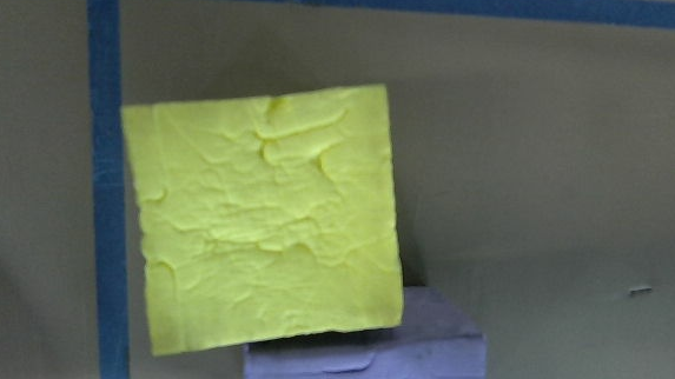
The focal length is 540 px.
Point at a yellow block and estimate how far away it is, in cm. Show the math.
Location: (264, 194)
Edges: (143, 230), (394, 208)
Size in the image = √((394 − 143)² + (230 − 208)²) = 252 px
Physical size ≈ 5.9 cm
Depth = focal length × physical size ÷ size in the image = 540 × 5.9 ÷ 252 = 12.6 cm
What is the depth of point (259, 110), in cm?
12.5
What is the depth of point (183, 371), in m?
0.190
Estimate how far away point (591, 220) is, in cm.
20.3
